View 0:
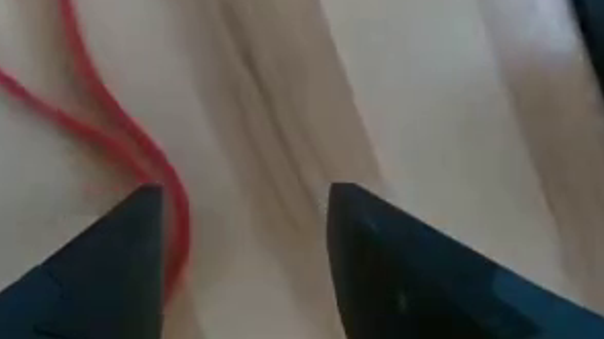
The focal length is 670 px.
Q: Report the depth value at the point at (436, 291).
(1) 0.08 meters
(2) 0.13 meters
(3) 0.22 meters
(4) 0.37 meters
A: (1) 0.08 meters
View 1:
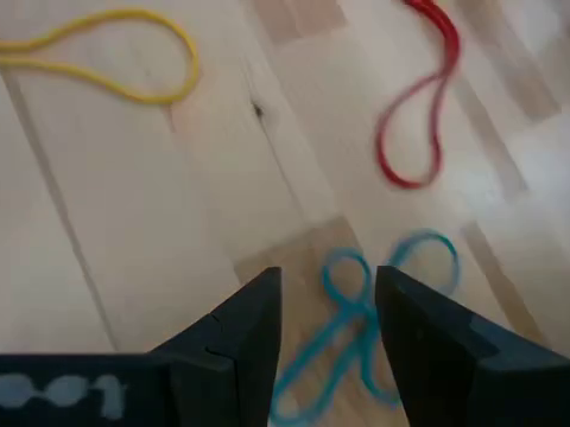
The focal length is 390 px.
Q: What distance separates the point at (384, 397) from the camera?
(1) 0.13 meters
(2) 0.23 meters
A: (1) 0.13 meters
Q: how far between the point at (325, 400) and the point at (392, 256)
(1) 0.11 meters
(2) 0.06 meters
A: (2) 0.06 meters
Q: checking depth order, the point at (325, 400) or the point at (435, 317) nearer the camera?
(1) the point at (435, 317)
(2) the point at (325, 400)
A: (1) the point at (435, 317)
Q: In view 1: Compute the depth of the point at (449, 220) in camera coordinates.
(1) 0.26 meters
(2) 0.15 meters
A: (2) 0.15 meters
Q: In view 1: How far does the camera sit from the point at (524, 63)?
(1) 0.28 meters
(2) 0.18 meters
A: (2) 0.18 meters
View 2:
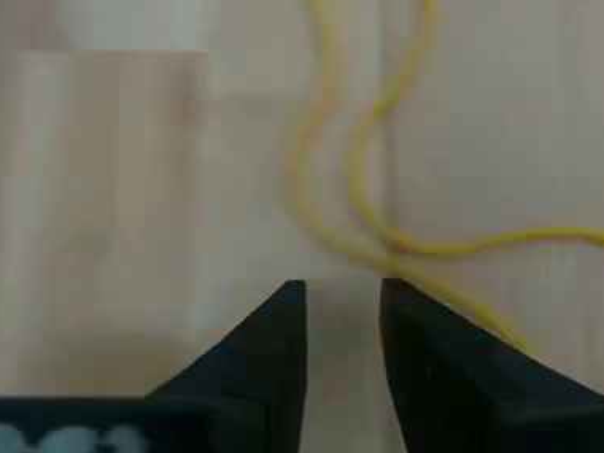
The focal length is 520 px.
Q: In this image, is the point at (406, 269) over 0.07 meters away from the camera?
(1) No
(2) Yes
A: (2) Yes
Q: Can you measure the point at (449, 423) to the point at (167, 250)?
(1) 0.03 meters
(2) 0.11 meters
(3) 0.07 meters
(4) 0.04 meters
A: (3) 0.07 meters
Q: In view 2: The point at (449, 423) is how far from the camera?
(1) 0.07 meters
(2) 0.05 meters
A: (1) 0.07 meters
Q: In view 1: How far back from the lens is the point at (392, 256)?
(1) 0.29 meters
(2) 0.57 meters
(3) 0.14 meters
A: (3) 0.14 meters
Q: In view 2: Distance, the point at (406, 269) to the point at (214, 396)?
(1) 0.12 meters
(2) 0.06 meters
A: (2) 0.06 meters
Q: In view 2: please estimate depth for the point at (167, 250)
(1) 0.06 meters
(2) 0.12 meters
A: (2) 0.12 meters
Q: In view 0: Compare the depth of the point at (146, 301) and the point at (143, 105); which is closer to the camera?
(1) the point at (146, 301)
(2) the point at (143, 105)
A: (1) the point at (146, 301)
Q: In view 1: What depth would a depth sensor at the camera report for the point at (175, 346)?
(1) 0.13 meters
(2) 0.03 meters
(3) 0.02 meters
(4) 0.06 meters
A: (4) 0.06 meters
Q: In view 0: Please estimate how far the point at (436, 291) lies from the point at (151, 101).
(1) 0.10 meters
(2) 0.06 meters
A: (2) 0.06 meters
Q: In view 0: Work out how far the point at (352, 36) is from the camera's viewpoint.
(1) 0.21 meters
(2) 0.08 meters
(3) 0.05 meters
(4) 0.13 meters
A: (4) 0.13 meters
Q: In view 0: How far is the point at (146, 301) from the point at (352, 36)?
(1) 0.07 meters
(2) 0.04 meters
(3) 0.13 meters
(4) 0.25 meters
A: (1) 0.07 meters
